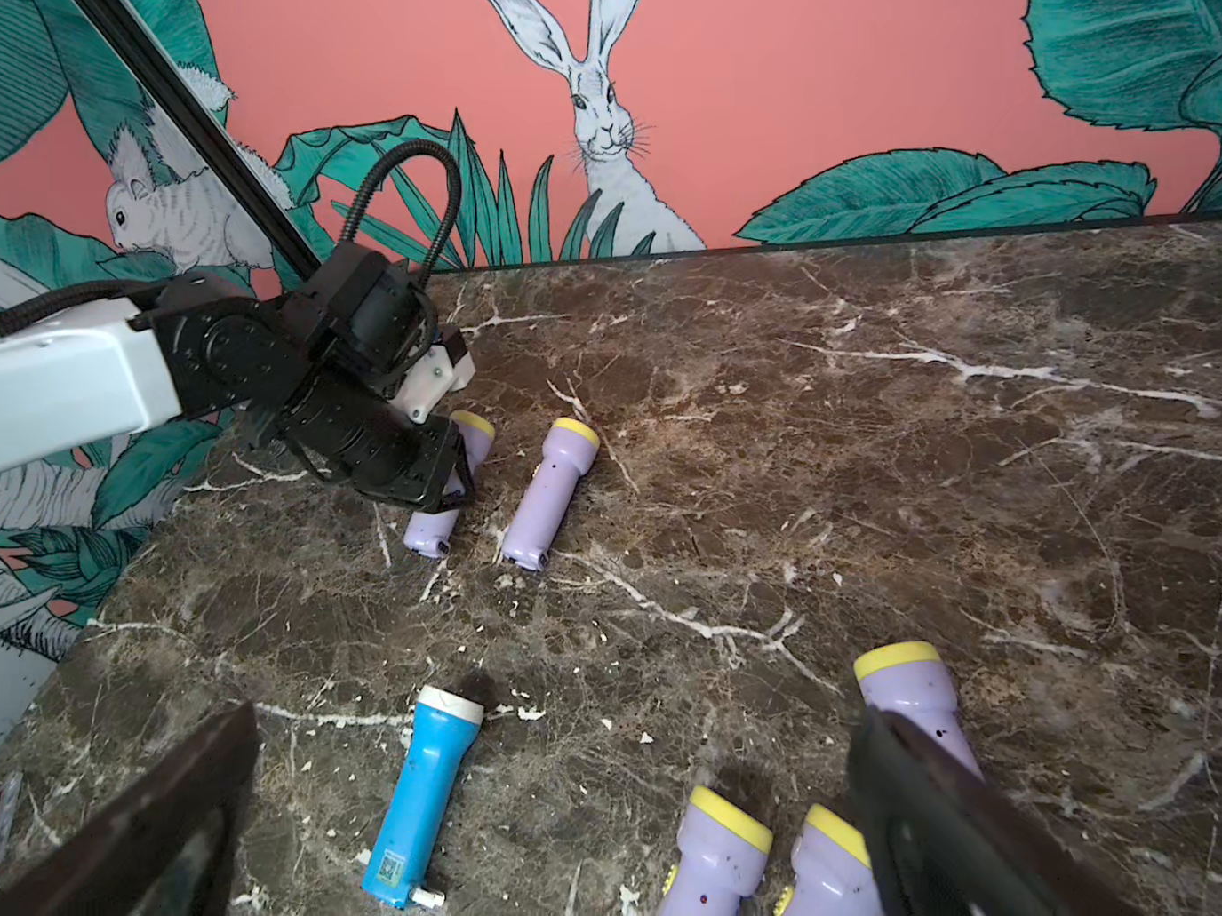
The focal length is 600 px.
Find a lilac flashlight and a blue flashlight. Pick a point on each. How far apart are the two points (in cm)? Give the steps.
Lilac flashlight: pixel (573, 443), depth: about 51.0 cm
Blue flashlight: pixel (449, 718), depth: about 40.6 cm
Difference in the image plane: about 18.8 cm
Depth difference = 51.0 - 40.6 = 10.4 cm
Total distance = sqrt(difference in the image plane^2 + depth difference^2) = sqrt(18.8^2 + 10.4^2) = 21.5 cm
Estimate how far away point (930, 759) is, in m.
0.078
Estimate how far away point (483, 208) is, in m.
0.756
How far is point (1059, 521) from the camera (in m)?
0.383
